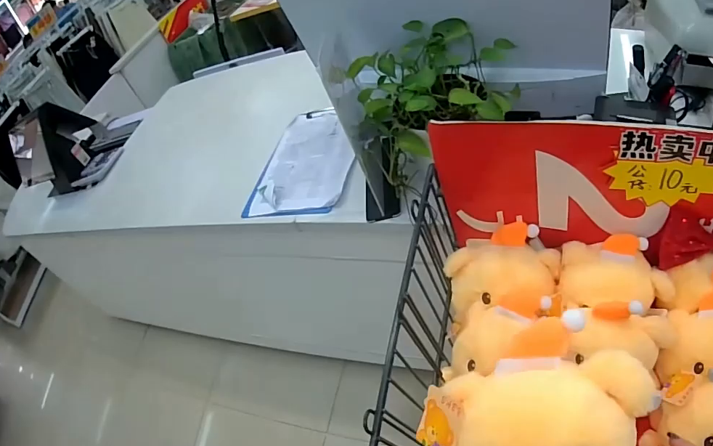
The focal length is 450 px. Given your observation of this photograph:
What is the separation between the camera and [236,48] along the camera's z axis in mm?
2638

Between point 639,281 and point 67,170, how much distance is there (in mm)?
1697

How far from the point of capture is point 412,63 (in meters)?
0.683

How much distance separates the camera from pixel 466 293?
0.582 meters

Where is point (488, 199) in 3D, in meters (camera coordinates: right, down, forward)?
(0.170, -0.032, 0.563)

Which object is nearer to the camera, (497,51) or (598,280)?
(598,280)

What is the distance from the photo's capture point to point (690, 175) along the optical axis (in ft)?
1.308

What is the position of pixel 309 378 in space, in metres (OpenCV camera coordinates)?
(-0.178, 0.525, 1.487)

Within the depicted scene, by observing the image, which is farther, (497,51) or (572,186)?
(497,51)

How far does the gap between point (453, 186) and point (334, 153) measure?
37.4 cm

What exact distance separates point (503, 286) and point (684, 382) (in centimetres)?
26.7

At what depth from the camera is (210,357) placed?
1.740 metres

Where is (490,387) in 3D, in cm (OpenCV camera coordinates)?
(8.9, 11.2, 28.1)

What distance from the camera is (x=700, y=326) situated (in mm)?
426

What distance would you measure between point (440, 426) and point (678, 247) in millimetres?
393

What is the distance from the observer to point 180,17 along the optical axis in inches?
109.86

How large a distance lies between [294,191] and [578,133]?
56.1 centimetres

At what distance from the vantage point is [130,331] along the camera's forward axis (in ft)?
6.591

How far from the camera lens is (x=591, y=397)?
233 mm

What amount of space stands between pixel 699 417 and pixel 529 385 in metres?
0.319
